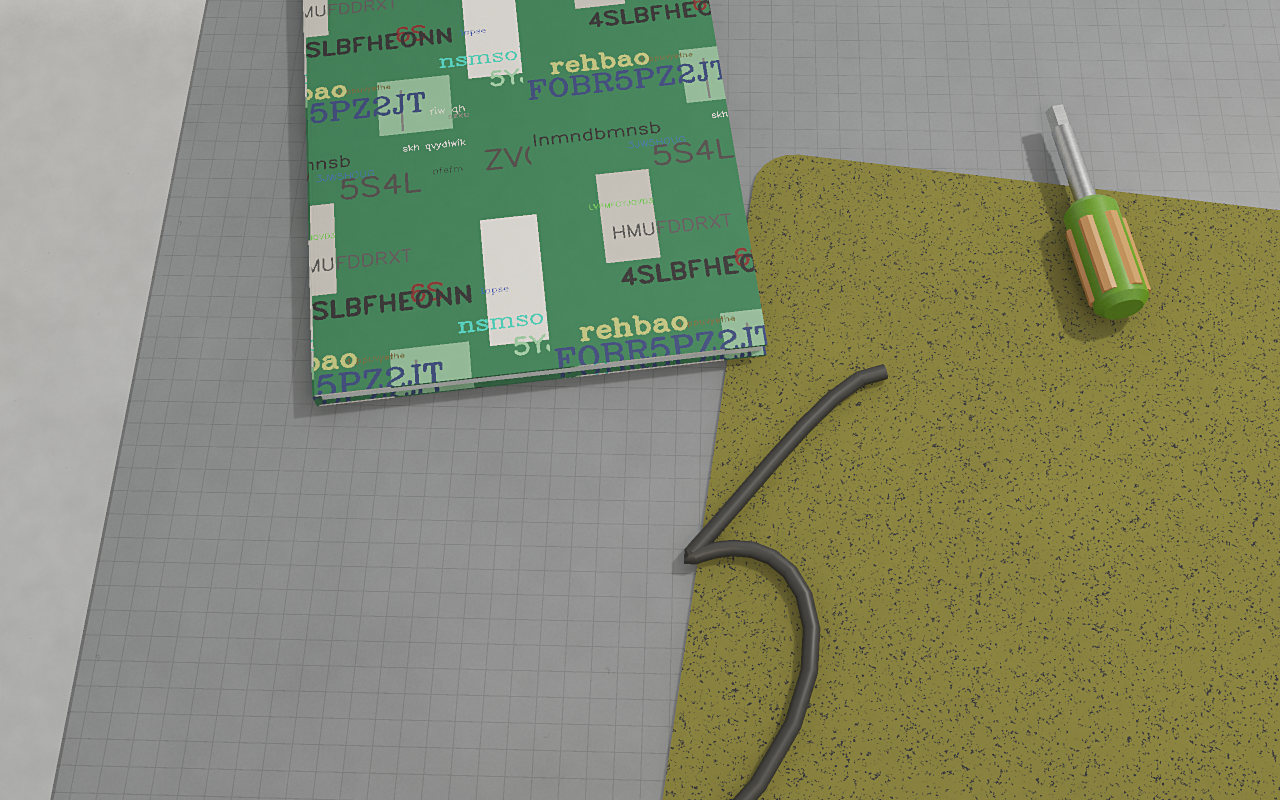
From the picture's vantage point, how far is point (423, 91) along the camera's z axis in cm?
62.7

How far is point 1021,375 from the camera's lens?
57.4 cm

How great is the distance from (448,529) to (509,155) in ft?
0.52

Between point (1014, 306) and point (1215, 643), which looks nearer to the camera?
point (1215, 643)

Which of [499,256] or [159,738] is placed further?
[499,256]

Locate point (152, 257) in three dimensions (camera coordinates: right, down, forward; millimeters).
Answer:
(-508, -148, 1590)

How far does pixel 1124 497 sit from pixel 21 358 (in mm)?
1275

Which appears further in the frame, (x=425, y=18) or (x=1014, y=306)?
(x=425, y=18)

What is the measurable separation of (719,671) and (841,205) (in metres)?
0.20

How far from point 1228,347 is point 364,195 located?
13.32 inches

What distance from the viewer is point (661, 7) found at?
2.108 ft

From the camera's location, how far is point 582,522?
1.819 feet

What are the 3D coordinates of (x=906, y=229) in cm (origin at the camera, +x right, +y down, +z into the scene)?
(10.5, -6.7, 60.3)

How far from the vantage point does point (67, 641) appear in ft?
4.63

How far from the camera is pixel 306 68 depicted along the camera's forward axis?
2.081 feet

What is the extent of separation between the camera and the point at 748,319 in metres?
0.58

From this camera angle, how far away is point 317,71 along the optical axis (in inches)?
24.89
